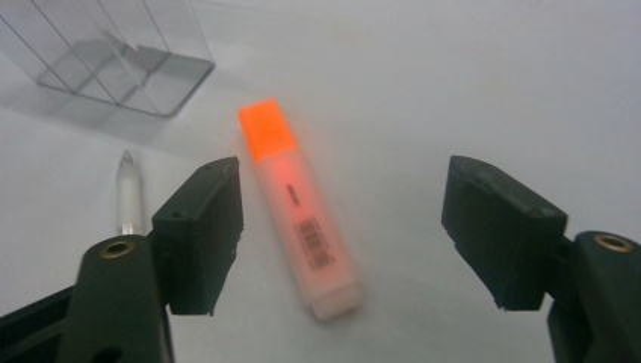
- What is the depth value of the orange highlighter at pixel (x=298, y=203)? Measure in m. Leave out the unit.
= 0.151
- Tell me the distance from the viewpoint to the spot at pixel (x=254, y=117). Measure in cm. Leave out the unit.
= 18.3
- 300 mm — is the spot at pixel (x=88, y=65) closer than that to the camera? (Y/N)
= Y
